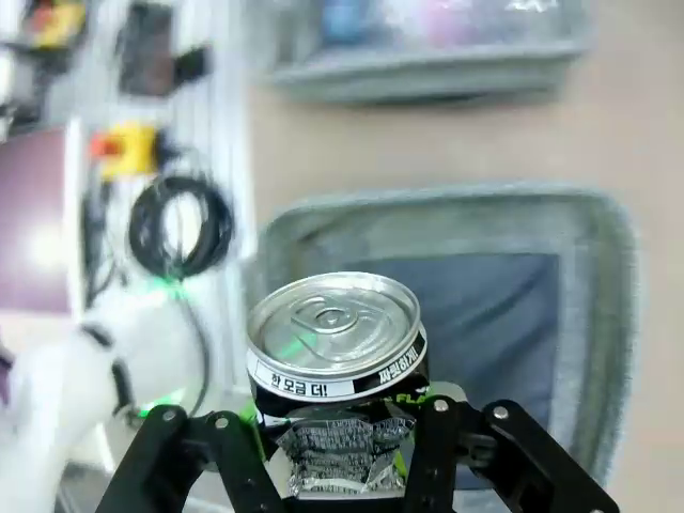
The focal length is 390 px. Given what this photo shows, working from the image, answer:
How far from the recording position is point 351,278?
5.27 inches

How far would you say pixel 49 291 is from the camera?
1.609 ft

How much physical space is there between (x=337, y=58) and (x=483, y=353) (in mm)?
251

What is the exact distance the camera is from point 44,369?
0.292 meters

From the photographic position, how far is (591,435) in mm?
219

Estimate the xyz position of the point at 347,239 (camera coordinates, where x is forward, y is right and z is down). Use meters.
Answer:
(0.282, 0.004, -0.018)

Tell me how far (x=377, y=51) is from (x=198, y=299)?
1.231 feet

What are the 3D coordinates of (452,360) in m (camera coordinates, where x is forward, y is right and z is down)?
(0.277, 0.082, 0.071)

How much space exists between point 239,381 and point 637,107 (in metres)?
0.528

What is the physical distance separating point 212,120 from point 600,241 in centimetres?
45.7

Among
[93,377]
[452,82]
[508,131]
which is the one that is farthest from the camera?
[93,377]

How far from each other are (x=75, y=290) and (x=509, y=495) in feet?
2.002

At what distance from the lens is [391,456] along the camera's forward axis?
0.110 m

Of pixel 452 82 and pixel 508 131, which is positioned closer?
pixel 452 82

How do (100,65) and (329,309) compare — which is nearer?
(329,309)

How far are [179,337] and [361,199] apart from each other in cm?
36.0

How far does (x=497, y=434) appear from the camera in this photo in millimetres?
91

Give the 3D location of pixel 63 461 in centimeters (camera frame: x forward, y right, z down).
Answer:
(26.8, -26.7, 18.7)

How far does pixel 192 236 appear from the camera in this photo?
0.466 m

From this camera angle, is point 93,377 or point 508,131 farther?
point 93,377

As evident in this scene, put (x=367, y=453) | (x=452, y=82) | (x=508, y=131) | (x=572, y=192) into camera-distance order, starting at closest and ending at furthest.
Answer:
(x=367, y=453)
(x=572, y=192)
(x=452, y=82)
(x=508, y=131)

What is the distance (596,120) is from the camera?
235mm

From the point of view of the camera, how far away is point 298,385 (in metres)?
0.107
